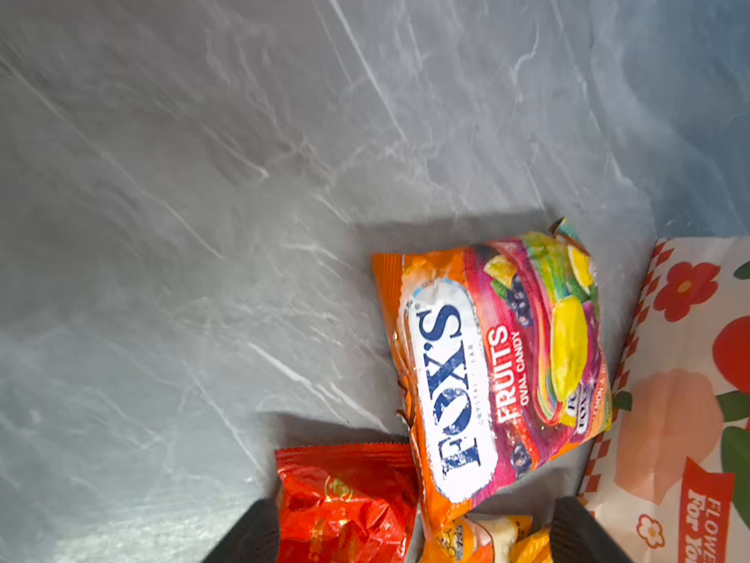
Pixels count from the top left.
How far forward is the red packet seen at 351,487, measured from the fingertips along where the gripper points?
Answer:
About 6.0 cm along the axis.
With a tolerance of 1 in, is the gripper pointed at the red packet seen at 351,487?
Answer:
No
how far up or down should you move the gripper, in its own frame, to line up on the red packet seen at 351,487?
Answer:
Move the gripper 6.1 cm down.
